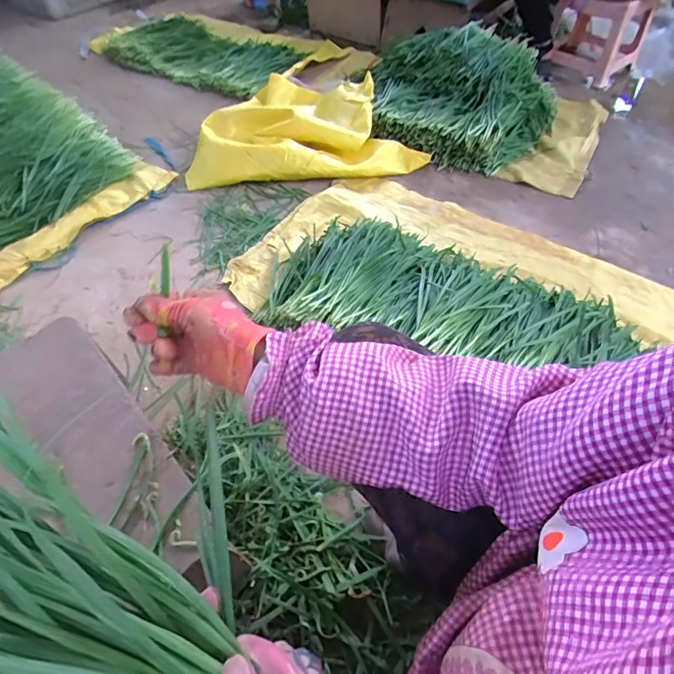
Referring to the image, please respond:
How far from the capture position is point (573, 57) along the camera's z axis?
1.880 metres

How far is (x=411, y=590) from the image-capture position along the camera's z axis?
0.627 metres

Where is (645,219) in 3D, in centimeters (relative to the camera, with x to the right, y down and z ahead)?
(78.9, -30.1, 114.9)

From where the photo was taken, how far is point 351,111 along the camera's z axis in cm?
137.3

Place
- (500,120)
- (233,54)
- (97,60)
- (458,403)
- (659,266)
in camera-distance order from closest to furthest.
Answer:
(458,403)
(659,266)
(500,120)
(233,54)
(97,60)

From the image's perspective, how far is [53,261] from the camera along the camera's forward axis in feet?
3.494

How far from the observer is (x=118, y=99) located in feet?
5.095

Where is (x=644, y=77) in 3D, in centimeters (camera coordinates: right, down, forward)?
(133.2, -112.3, 194.9)

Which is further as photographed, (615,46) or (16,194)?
(615,46)

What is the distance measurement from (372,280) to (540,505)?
0.620m

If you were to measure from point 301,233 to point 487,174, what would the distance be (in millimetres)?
628

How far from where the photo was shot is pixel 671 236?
1.110 m

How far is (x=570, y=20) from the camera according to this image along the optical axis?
187.0 cm

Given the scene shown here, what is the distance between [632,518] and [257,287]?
864mm

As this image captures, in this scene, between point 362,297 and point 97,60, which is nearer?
point 362,297

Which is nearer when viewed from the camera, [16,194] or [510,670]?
[510,670]

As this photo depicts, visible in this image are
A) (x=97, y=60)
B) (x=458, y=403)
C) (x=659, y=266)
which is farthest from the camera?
(x=97, y=60)

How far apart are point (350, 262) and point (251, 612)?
61.4cm

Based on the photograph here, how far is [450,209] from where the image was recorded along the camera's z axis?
3.912ft

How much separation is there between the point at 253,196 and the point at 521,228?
2.318ft

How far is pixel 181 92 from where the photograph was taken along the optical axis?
1.617 meters

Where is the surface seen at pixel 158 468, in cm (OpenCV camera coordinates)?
(-21.2, 15.6, 53.5)

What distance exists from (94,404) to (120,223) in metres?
0.713
